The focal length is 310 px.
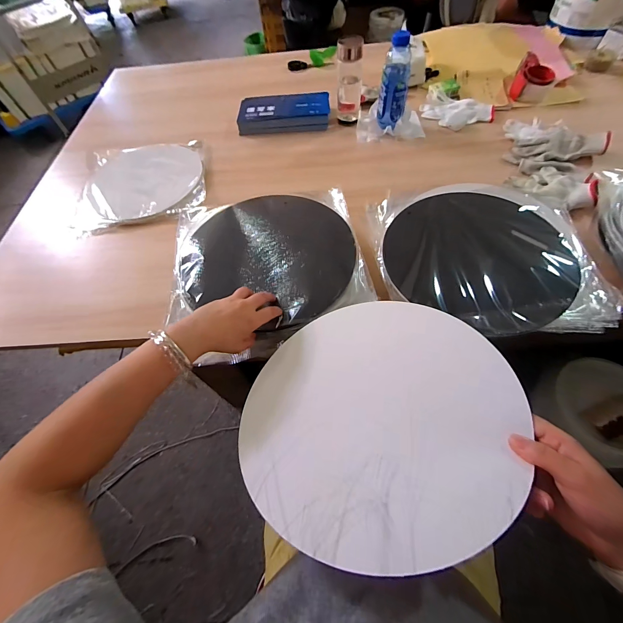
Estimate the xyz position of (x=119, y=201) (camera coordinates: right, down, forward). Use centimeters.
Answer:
(-47.7, -27.4, 76.5)

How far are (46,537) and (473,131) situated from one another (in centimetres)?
109.9

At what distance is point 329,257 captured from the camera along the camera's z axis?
0.57 meters

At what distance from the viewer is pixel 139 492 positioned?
110.7 cm

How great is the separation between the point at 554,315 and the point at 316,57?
1131 millimetres

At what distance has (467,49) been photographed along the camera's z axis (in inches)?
40.17

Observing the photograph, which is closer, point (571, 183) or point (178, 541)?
point (571, 183)

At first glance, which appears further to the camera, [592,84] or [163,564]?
[163,564]

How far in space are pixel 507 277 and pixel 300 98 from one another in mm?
777

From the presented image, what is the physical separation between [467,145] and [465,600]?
2.953 feet

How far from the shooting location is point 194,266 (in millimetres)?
515

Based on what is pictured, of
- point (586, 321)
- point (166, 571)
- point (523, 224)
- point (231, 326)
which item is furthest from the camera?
point (166, 571)

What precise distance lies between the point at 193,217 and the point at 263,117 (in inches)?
18.80

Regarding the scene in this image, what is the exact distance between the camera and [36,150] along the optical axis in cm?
198.5

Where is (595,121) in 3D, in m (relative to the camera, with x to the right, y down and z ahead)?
(0.716, -0.479, 0.774)

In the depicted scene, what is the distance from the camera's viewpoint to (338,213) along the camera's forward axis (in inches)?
22.70

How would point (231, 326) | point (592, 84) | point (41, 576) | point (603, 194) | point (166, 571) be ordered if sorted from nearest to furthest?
1. point (41, 576)
2. point (231, 326)
3. point (603, 194)
4. point (592, 84)
5. point (166, 571)

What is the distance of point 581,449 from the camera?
26.7cm

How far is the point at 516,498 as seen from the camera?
9.94 inches

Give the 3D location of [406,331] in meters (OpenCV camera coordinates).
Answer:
(0.124, 0.027, 0.399)

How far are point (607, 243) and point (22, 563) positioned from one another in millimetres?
933

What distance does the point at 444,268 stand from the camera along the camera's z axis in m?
0.52

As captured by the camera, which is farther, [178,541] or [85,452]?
[178,541]
